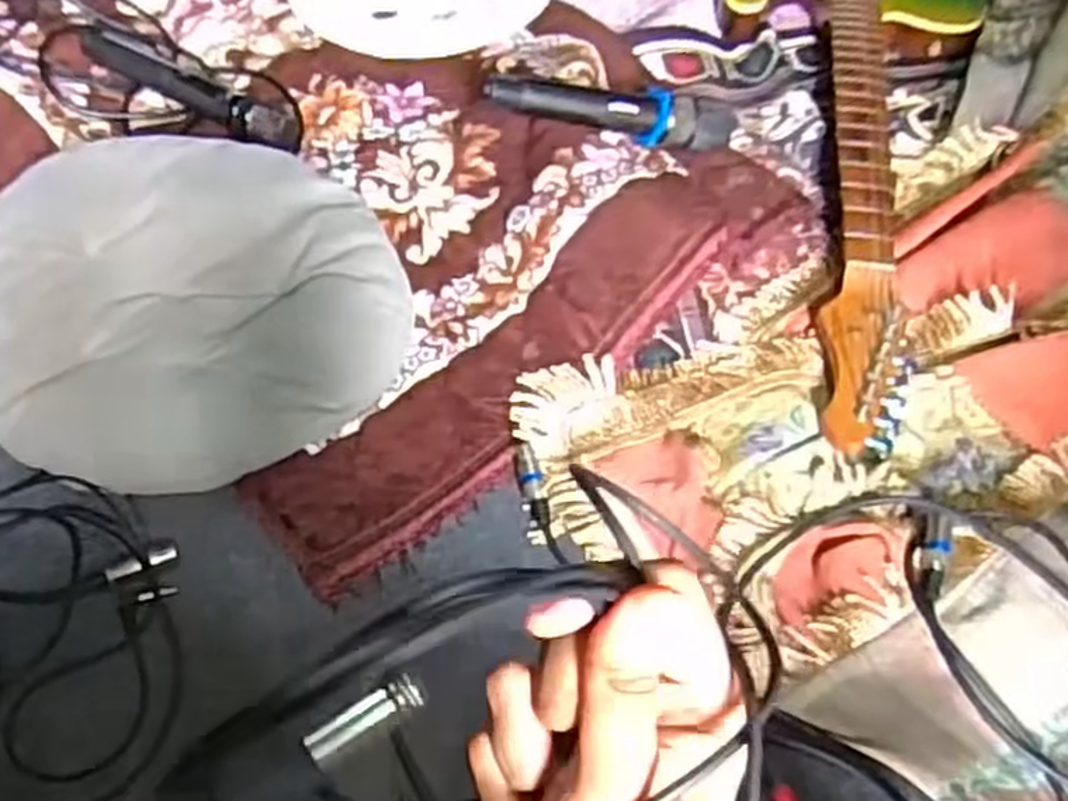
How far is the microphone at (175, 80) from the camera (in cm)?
96.0
